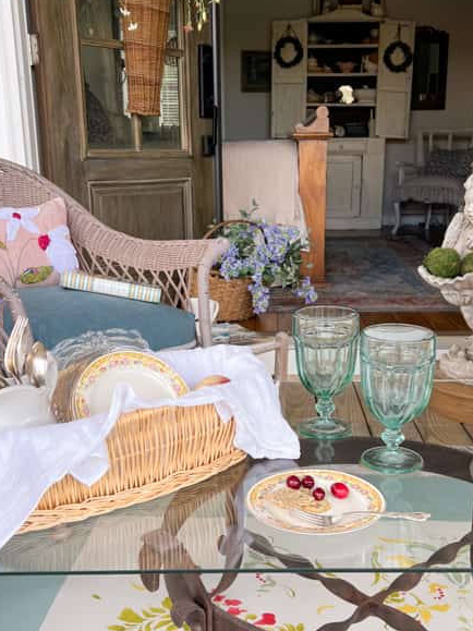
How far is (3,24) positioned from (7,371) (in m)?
2.07

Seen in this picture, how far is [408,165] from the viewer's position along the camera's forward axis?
7296 mm

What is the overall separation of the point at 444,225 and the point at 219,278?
4301mm

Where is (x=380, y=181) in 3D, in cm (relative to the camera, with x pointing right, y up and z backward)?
(138, 128, -724)

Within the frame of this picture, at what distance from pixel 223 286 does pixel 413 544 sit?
2.59 m

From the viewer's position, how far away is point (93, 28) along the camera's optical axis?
9.60 feet

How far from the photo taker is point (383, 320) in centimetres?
358

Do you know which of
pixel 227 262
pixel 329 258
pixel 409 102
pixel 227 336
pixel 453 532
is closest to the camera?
pixel 453 532

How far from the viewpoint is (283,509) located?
3.23 ft

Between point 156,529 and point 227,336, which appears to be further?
point 227,336

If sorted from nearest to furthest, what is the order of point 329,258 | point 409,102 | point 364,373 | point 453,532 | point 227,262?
point 453,532, point 364,373, point 227,262, point 329,258, point 409,102

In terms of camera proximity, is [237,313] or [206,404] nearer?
[206,404]

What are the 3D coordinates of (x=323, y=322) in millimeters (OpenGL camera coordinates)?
(143, -11, -1243)

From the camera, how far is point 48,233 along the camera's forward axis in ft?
7.43

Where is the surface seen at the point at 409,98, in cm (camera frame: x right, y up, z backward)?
(169, 211, -741)

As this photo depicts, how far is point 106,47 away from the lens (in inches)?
117

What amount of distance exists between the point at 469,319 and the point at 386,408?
1816mm

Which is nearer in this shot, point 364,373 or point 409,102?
point 364,373

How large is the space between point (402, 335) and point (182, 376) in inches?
14.4

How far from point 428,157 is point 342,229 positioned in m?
1.02

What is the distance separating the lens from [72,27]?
2844 mm

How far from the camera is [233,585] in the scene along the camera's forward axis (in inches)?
63.2

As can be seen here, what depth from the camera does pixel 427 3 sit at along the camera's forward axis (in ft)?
24.3
